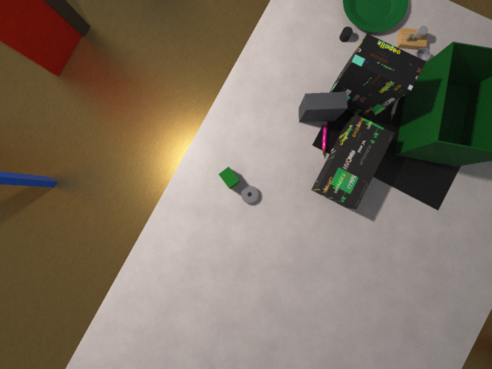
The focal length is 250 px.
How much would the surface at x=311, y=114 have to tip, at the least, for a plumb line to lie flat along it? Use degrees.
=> 0
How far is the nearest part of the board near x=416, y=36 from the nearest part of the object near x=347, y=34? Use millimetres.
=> 116
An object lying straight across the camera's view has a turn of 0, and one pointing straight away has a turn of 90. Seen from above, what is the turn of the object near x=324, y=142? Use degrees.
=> 86
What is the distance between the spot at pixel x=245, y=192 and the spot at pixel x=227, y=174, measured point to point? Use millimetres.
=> 62
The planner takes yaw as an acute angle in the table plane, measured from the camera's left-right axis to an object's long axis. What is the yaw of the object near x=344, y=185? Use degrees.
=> 62
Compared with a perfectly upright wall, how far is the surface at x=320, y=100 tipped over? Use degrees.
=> 90
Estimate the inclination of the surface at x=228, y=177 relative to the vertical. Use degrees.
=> 90
